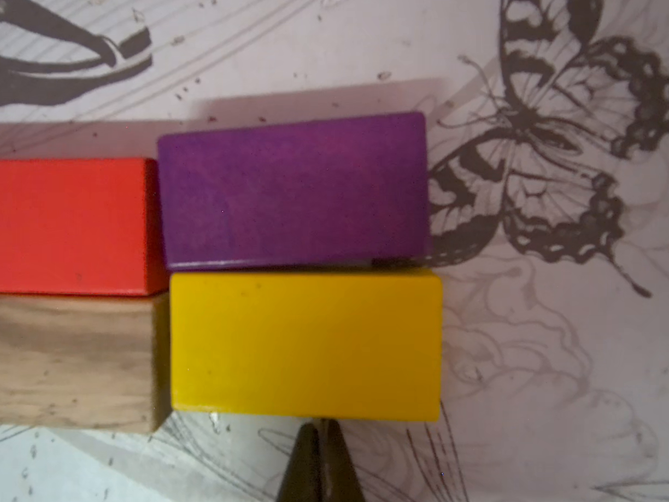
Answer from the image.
At which pixel can you see the yellow block, and how far away, in meters?
(x=305, y=345), 0.081 meters
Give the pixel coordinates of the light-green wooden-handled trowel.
Not found
If I'm looking through this camera, how far away is the purple block at (x=293, y=190)? Measure in meters. Just the number.
0.081
Locate a red block with one point.
(x=28, y=224)
